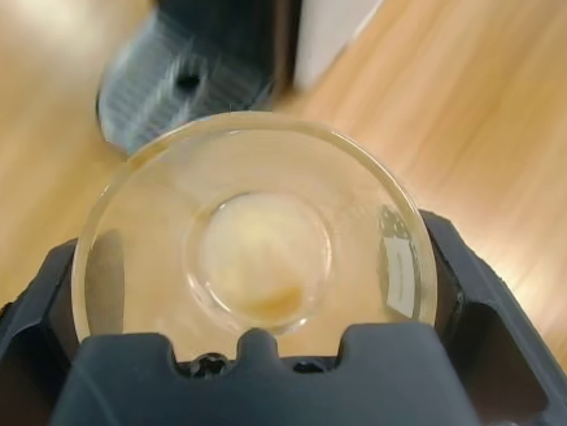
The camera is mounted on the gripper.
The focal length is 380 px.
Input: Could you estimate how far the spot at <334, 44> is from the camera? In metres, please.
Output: 0.229 metres.
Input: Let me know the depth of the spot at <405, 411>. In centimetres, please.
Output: 4.6 centimetres.
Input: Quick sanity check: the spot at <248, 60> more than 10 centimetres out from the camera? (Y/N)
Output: Y.
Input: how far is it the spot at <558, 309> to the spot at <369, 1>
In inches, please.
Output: 8.0 inches.
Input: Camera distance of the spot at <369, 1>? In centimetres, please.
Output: 23.5 centimetres.
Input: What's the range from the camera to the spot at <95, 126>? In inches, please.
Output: 9.4 inches.
